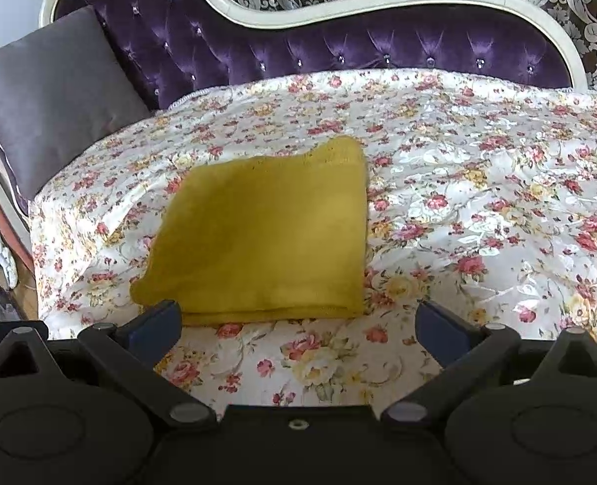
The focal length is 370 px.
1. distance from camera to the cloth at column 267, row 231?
approx. 32.1 cm
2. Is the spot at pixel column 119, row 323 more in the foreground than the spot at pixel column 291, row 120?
yes
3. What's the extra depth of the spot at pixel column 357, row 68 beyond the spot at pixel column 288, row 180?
approx. 30.2 cm
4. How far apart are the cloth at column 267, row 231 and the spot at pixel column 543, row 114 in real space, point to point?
approx. 49.3 cm
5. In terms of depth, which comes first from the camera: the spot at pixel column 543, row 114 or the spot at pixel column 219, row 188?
the spot at pixel column 219, row 188
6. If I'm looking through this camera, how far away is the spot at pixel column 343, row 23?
approx. 64.5 cm
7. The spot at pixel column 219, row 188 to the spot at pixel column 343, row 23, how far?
approx. 49.0 cm
